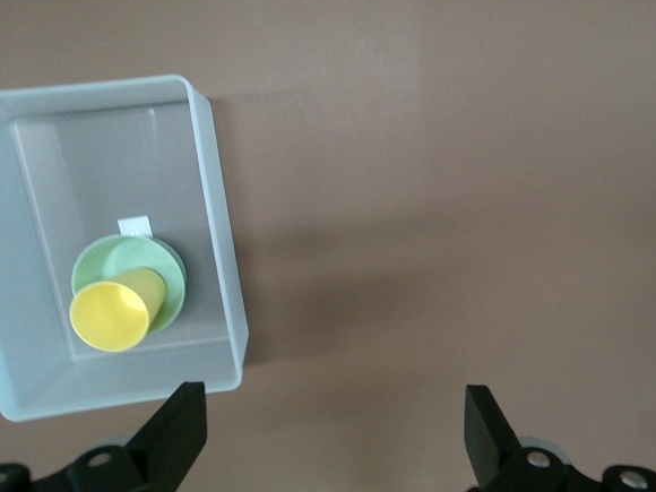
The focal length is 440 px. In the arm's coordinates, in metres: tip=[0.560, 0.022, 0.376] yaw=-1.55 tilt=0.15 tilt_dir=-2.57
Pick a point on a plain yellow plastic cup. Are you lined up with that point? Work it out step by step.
Plain yellow plastic cup: at (114, 310)
Going straight down, the gripper lands at: (332, 210)
Offset right in the picture ≈ -0.234 m
Offset up in the picture ≈ -0.085 m
Picture right, in the arm's axes = (cos(yaw), sin(yaw)) = (cos(-1.55), sin(-1.55)) = (0.021, -1.000)
Picture up, in the arm's axes = (-sin(yaw), cos(yaw)) = (1.000, 0.021)
Move = offset right · picture right + offset up · picture up = -0.234 · (0.021, -1.000) + (-0.085) · (1.000, 0.021) = (-0.090, 0.232) m
Goal = tip + move = (0.560, 0.022) + (-0.090, 0.232) = (0.470, 0.254) m
Length of the move = √((-0.090)² + 0.232²) = 0.249 m
Lined up (within 0.02 m)? 0.249 ≥ 0.02, so no
